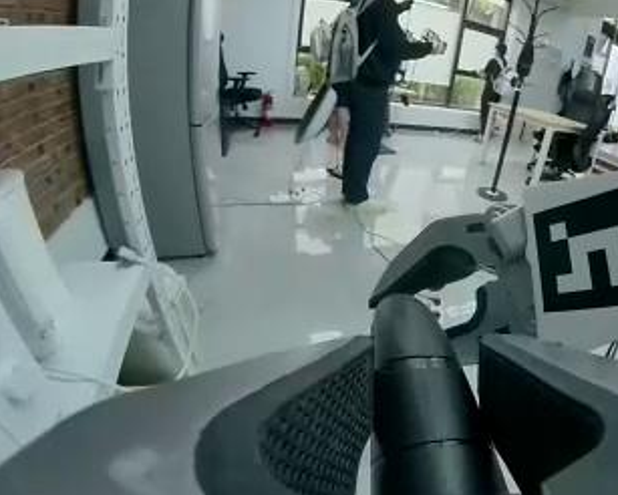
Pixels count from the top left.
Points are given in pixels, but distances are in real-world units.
| d(the point at x=586, y=7, the point at x=296, y=123) | 5.5 metres. |
| the point at x=510, y=159 distance to camera | 3.2 metres. |
| nearest pick (the point at x=258, y=188, the point at x=439, y=79) | The point at x=258, y=188. |
| farther object (the point at x=160, y=31 | the point at x=586, y=7) | The point at x=586, y=7. |
